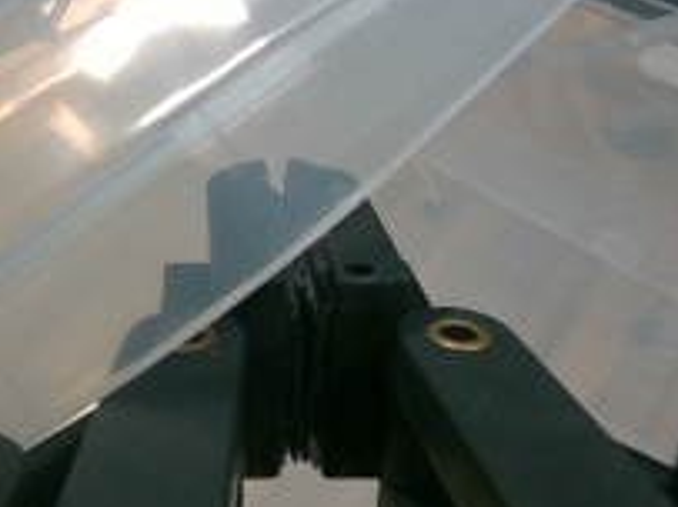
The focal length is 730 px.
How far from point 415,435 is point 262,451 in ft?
0.062

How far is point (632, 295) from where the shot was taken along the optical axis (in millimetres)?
397

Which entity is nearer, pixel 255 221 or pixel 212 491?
pixel 212 491

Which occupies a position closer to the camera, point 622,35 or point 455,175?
point 455,175

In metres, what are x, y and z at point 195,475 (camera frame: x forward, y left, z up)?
(0.057, 0.012, -0.018)

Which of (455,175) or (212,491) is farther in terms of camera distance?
(455,175)

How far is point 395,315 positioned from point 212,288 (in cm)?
2.1

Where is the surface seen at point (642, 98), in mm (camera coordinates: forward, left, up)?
(515, -198, 104)

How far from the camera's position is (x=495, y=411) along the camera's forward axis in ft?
0.220

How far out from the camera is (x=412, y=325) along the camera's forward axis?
0.080 metres

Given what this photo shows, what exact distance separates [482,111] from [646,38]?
0.161 metres

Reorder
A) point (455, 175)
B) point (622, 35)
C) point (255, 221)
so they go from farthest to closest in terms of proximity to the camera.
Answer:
point (622, 35)
point (455, 175)
point (255, 221)

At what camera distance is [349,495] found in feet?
0.995

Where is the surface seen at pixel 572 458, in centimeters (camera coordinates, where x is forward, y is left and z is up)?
(6.2, -1.8, -1.6)

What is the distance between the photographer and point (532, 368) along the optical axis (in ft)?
0.243

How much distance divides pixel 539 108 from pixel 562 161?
0.052m

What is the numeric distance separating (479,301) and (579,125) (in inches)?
6.85

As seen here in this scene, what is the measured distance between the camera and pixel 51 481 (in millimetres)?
62

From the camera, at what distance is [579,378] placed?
1.175 feet

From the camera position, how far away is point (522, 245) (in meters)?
0.410

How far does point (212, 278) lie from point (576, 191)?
1.284 ft

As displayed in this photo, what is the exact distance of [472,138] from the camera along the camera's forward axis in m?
0.468

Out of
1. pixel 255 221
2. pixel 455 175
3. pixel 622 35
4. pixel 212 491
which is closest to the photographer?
pixel 212 491
